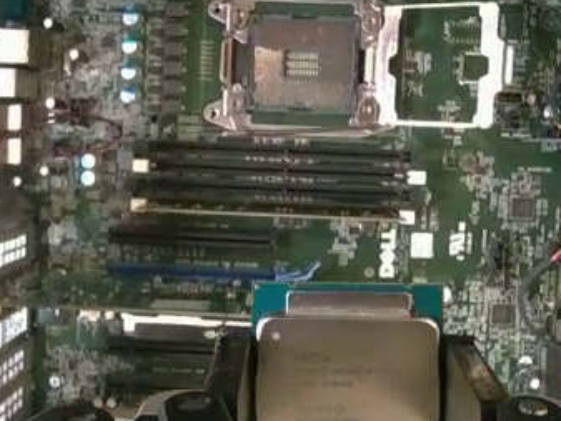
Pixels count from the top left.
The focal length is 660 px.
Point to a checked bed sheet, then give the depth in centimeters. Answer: I can't answer that: there isn't a checked bed sheet in the photo.
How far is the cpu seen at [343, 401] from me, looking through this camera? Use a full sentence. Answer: The cpu seen at [343, 401] is at a depth of 15.7 cm.
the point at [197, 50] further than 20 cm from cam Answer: yep
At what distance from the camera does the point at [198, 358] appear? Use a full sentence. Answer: The camera sees the point at [198, 358] at a depth of 36.6 cm.
